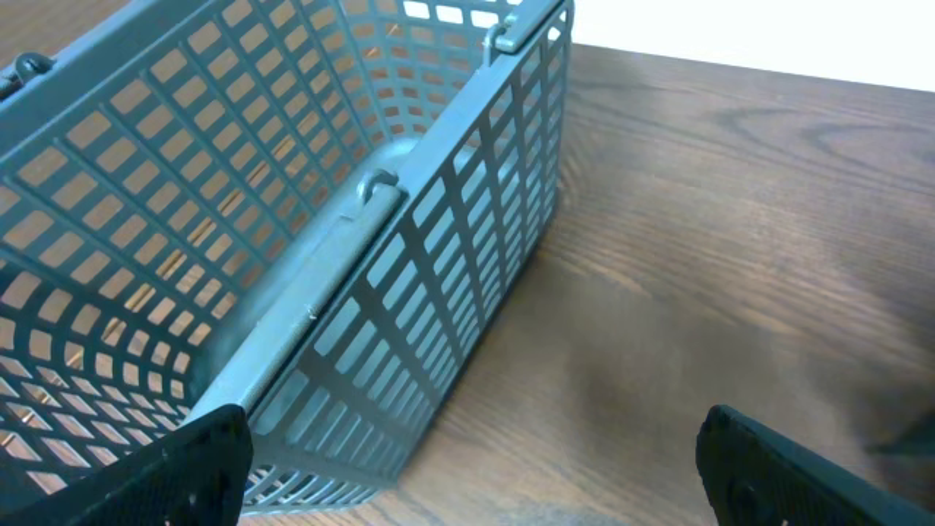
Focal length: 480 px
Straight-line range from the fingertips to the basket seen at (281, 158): 42.5 centimeters.
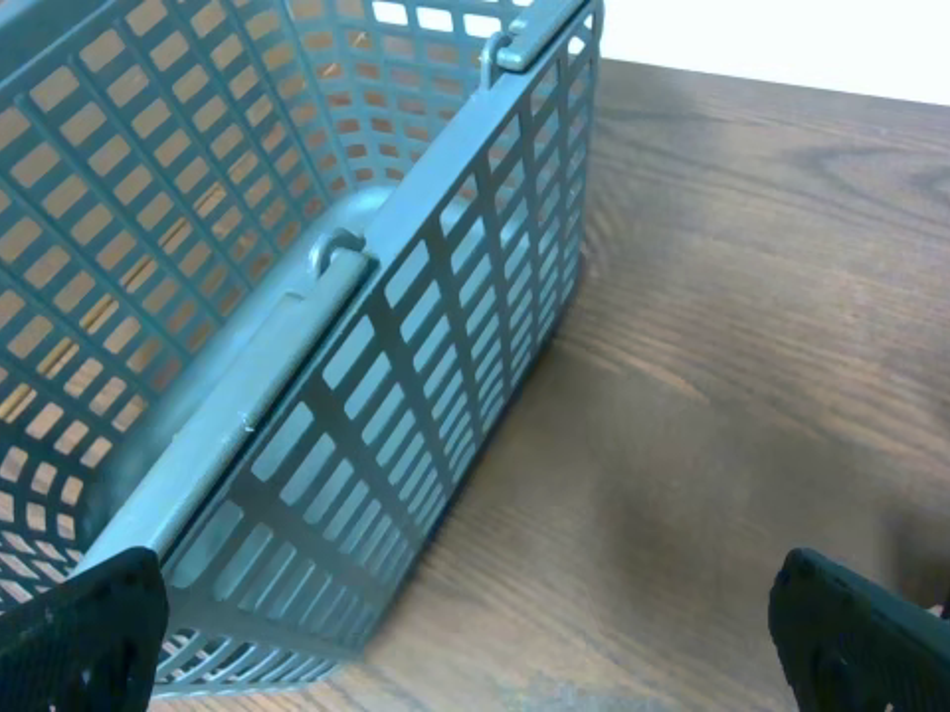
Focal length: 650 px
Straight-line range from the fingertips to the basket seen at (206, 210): 42.5 centimeters.
